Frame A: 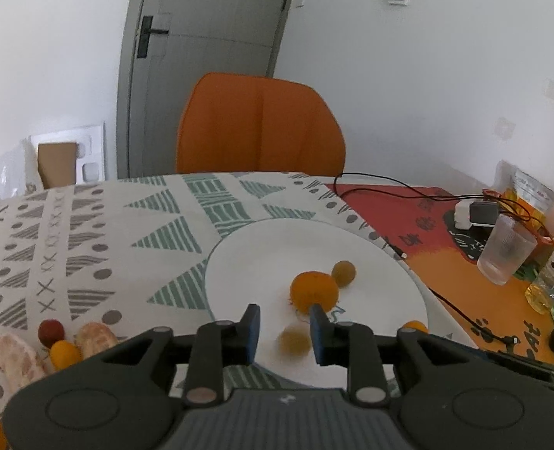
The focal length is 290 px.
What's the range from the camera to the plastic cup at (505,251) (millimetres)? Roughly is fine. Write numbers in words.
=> three hundred fifty-nine millimetres
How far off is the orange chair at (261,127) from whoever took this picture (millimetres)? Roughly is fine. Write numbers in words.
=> seven hundred fifty-two millimetres
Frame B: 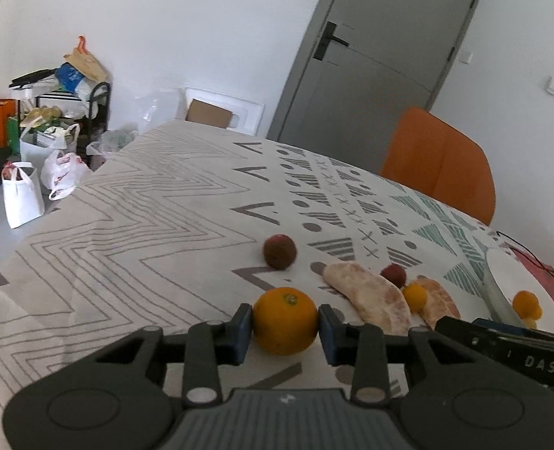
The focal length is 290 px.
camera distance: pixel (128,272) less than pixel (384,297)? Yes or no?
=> yes
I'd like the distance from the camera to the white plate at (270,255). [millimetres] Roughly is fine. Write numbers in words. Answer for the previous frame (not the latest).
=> two hundred ninety-two millimetres
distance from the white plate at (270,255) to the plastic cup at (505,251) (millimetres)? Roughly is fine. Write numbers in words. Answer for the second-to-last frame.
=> three hundred eighty-two millimetres
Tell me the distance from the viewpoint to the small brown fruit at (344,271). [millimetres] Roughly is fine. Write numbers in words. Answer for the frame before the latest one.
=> two hundred eighty-eight millimetres
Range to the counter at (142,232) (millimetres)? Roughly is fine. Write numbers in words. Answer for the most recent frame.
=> one hundred ninety-nine millimetres
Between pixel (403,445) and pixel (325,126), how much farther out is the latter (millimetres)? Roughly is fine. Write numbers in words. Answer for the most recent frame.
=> one thousand five hundred seventy-one millimetres
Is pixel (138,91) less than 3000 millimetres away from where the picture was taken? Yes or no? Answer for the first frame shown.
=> yes
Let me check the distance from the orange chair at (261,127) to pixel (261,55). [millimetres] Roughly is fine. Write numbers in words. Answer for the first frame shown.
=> one thousand thirty-six millimetres
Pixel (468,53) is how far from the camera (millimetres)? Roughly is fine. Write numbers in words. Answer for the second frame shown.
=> one thousand two hundred millimetres
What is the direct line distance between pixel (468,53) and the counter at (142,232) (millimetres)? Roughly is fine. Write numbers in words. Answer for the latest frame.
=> one thousand eight hundred eighty-nine millimetres
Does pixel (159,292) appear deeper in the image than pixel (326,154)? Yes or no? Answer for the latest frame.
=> no
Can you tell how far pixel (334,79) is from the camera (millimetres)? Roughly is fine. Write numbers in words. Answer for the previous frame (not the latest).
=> one thousand one hundred forty-eight millimetres
